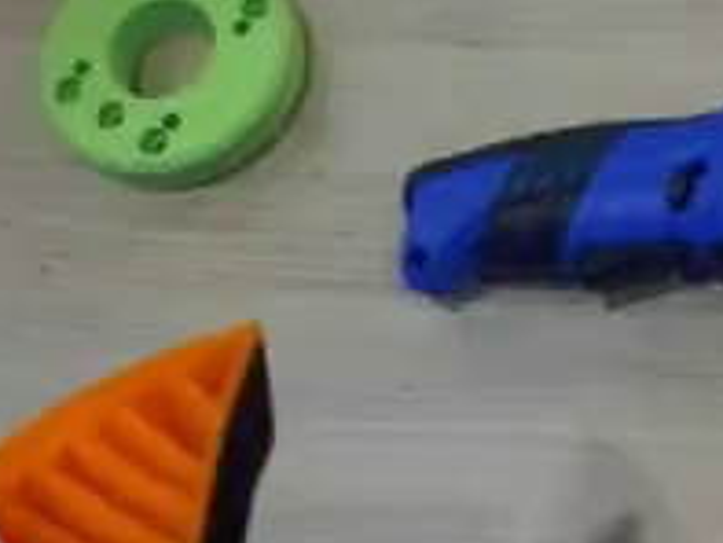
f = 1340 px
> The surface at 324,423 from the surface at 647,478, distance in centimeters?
10.5 cm.
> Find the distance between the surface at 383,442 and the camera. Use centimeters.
42.9 cm.
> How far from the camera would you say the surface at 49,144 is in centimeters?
49.7 cm.
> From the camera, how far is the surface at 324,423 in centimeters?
43.7 cm.
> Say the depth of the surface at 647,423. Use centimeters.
40.8 cm.
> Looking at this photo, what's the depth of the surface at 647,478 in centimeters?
40.3 cm.
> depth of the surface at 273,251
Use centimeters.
46.1 cm.
